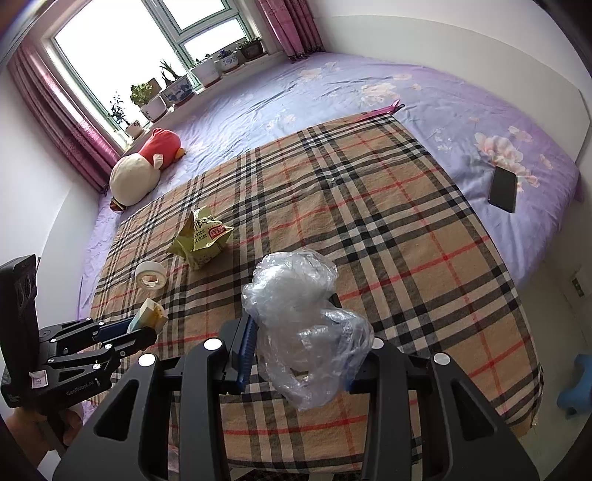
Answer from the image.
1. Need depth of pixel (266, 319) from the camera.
The camera's distance to pixel (266, 319) comes out to 3.6in.
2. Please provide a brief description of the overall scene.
The photograph shows a bed with pale purple floral bedding, partly covered by a tan, black and red checked cloth on which several small items rest. Black robotic grippers are visible in the foreground, with a clear crumpled plastic bag near the centre. Potted plants stand along the sill of a bright window with purple-pink curtains.
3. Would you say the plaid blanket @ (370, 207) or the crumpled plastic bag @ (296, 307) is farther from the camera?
Depth comparison of the plaid blanket @ (370, 207) and the crumpled plastic bag @ (296, 307): the farther is the plaid blanket.
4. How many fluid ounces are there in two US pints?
There are 32 US fluid ounces in two US pints.
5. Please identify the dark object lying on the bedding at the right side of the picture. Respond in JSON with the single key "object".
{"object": "smartphone"}
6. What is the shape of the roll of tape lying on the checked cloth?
A round ring
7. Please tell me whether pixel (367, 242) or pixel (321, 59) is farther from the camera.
Checking pixel (367, 242) against pixel (321, 59), the farther from the camera turns out to be pixel (321, 59).
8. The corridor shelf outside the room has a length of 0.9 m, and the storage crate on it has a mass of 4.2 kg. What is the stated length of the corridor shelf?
The stated length of the corridor shelf is 0.9 m.
